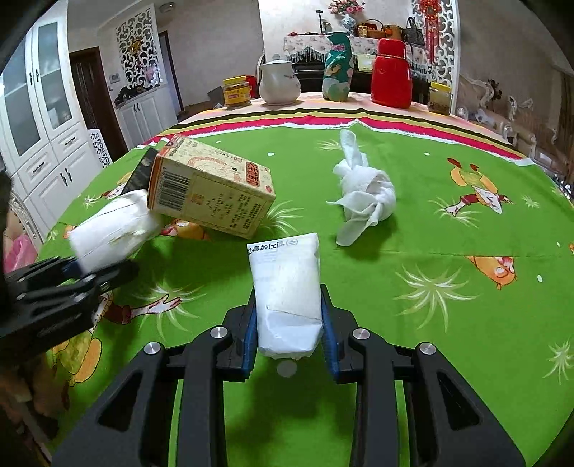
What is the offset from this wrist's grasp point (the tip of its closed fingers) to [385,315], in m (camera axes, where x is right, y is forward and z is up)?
(0.064, 0.003, -0.016)

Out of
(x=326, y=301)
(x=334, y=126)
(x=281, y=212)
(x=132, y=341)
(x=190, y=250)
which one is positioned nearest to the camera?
(x=326, y=301)

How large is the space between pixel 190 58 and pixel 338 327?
438.2 cm

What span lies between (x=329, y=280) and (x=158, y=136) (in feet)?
2.083

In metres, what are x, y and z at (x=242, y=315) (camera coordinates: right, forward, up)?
(-0.020, 0.090, -0.034)

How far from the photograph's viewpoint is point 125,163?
41.2 centimetres

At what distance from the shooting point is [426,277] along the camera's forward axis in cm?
14.7

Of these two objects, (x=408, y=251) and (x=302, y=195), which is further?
(x=302, y=195)

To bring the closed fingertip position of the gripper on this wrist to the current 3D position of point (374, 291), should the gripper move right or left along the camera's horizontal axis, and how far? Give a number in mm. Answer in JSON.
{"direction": "right", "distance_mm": 60}

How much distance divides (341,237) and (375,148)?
0.685ft

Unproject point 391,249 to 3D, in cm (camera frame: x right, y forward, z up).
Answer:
(8.5, 17.0, -1.0)

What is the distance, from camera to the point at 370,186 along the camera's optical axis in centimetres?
17.0

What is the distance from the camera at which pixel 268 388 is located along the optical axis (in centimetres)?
10.8

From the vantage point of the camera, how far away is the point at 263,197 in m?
0.164

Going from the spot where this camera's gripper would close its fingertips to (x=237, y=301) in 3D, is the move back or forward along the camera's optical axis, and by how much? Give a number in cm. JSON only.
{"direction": "forward", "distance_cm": 2.2}

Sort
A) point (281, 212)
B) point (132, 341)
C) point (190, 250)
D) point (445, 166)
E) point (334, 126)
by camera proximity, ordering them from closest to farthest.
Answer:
point (132, 341) → point (190, 250) → point (281, 212) → point (445, 166) → point (334, 126)

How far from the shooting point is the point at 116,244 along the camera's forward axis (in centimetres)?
13.2

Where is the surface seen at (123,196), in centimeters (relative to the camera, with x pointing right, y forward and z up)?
(-15.1, 15.9, 3.7)

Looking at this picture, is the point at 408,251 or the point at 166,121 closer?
the point at 408,251

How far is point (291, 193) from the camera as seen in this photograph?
24.0 cm

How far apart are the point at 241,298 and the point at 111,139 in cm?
353.8

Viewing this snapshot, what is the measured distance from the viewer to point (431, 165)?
268 millimetres

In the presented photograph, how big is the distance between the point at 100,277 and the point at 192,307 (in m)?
0.074

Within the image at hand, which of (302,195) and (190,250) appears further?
(302,195)

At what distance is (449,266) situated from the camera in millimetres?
151

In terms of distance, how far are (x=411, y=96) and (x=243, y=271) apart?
28.30 inches

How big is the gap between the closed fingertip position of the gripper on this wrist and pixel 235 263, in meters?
0.067
